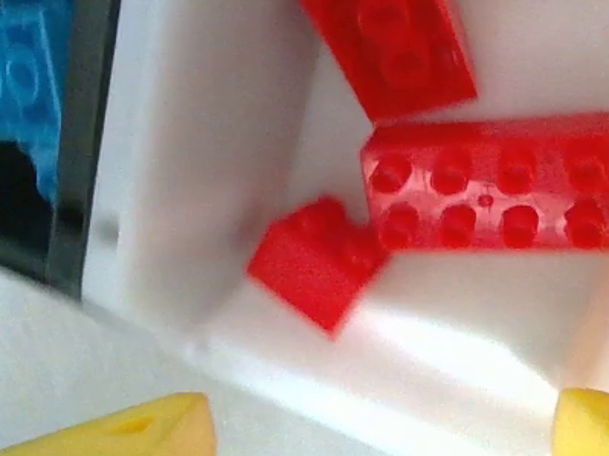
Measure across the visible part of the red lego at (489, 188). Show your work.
True span ≈ 3.4 cm
Opposite edges: (489, 122), (490, 247)
Span in pixels = √((490 − 489)² + (247 − 122)²) = 125 px
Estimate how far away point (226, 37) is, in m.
0.131
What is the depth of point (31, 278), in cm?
18.3
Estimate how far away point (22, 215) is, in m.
0.198
